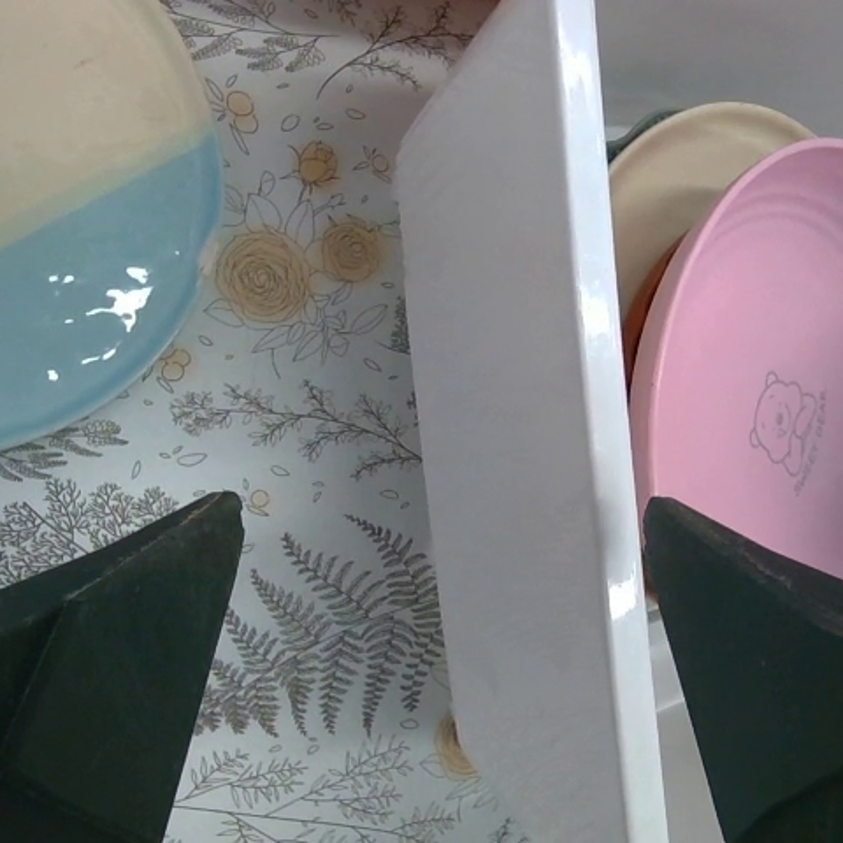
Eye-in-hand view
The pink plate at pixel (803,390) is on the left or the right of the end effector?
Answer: right
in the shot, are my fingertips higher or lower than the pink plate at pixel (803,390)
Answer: lower
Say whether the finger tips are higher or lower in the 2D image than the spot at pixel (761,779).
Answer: higher
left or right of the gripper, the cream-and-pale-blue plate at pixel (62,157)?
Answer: left
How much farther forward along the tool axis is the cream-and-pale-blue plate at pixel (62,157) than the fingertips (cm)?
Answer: 15.7 cm
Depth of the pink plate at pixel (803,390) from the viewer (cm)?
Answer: 25.7 cm
